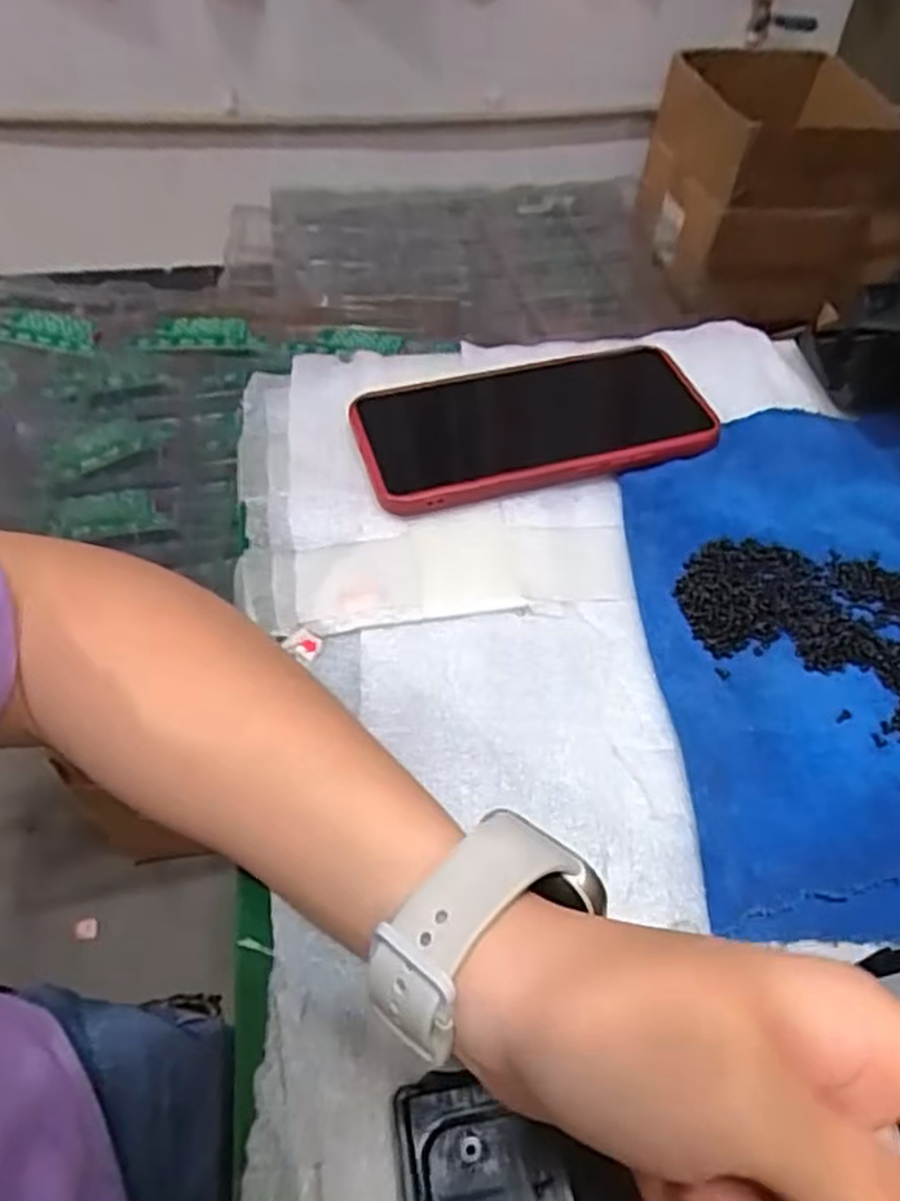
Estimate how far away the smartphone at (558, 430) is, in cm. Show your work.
Edge pixels: (362, 463), (702, 395)
Actual size across the line of sight ≈ 16.6 cm
Apparent size = √((702 - 362)² + (463 - 395)²) = 347 px
Focal length ≈ 830 px
Depth = focal length · actual size / apparent size = 830 · 16.6 / 347 = 39.7 cm
